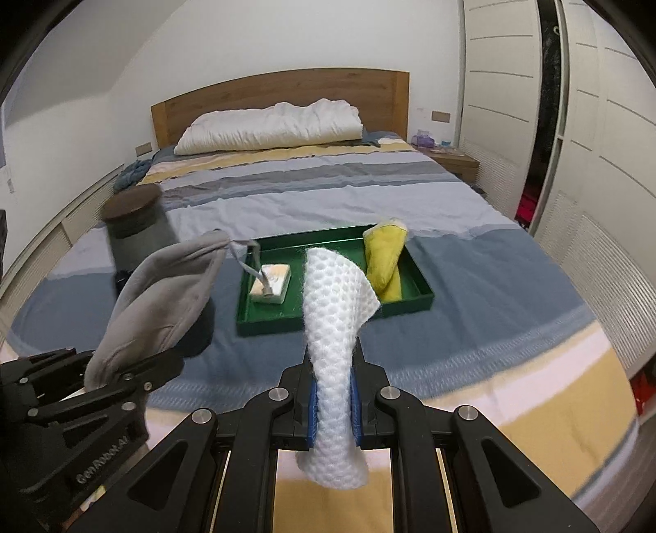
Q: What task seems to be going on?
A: Picking up and sorting cloth items
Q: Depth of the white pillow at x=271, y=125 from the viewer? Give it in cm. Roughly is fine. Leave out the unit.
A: 119
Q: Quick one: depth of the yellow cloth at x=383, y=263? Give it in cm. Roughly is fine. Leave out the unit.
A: 45
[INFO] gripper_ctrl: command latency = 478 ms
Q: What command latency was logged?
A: 478 ms
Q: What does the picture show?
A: Black grippers hold a white textured cloth and a grey fabric item over a striped bed with a green tray on it.
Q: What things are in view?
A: A bed, a headboard, a white pillow, a green tray, white, yellow and grey cloth items, a small white item, a nightstand, wardrobe doors and black grippers.
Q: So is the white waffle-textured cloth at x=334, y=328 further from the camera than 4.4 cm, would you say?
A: yes
